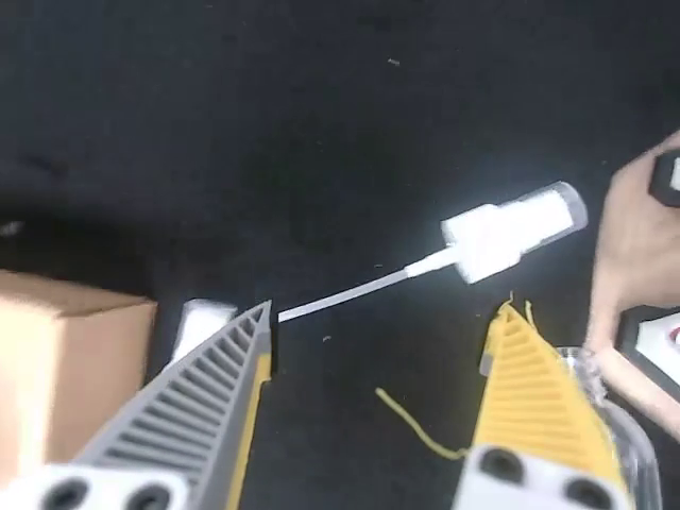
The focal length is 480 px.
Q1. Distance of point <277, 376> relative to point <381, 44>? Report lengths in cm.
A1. 14.4

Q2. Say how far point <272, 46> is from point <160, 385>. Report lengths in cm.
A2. 16.5

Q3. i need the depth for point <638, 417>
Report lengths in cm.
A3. 16.8

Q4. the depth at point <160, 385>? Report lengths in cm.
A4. 9.5

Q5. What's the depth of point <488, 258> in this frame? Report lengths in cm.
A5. 17.8

